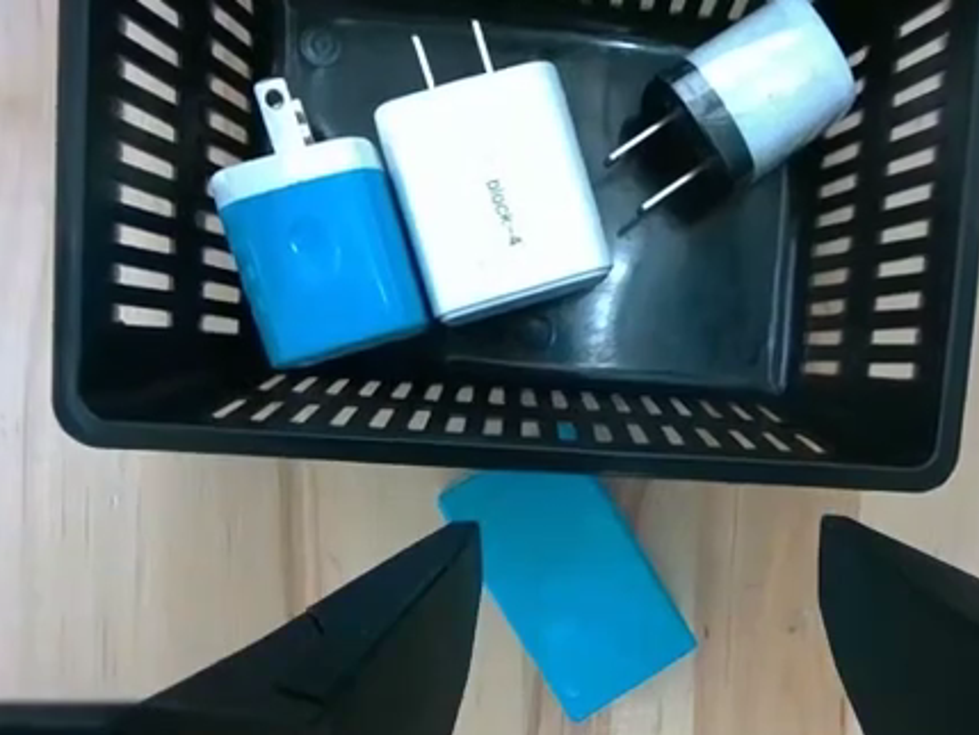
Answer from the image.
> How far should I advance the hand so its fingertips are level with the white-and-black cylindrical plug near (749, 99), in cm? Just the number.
6.3
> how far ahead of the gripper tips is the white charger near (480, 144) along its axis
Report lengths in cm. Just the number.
5.7
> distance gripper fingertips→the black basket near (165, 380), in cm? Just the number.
9.3
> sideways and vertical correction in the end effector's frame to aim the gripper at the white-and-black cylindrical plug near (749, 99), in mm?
right by 22; up by 65
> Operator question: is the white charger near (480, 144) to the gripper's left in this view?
yes
